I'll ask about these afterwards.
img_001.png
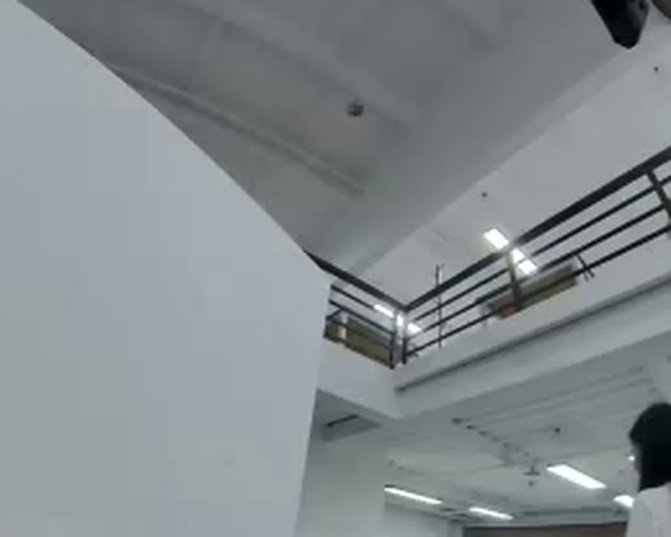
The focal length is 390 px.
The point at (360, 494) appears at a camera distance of 4.04 m.
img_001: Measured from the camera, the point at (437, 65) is 5.06 m away.
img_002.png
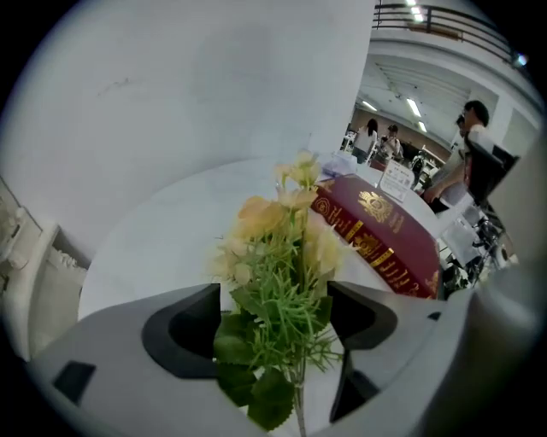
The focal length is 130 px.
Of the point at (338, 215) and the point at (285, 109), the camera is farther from the point at (285, 109).
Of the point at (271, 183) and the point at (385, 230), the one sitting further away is the point at (271, 183).
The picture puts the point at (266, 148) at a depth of 0.40 m.
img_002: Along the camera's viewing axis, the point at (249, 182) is 0.30 m out.
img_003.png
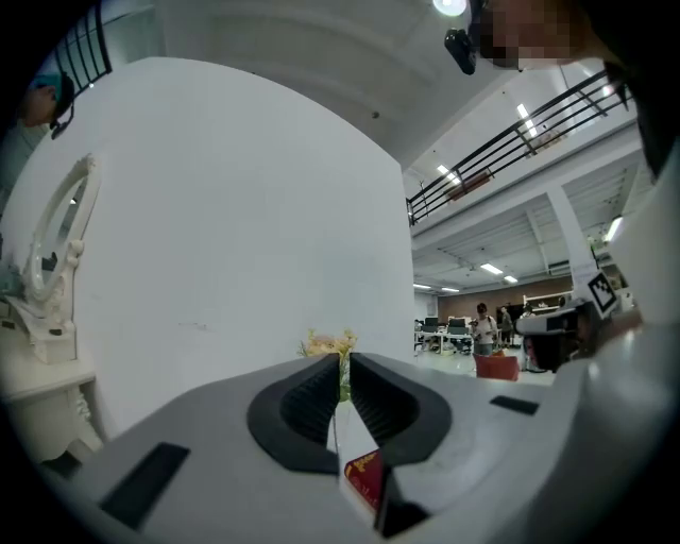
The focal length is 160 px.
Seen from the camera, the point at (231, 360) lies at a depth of 0.37 m.
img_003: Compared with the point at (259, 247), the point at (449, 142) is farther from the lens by 2.99 m.
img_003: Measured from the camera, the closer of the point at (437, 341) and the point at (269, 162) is the point at (269, 162).
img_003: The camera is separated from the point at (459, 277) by 5.01 m.
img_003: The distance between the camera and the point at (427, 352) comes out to 5.15 m.
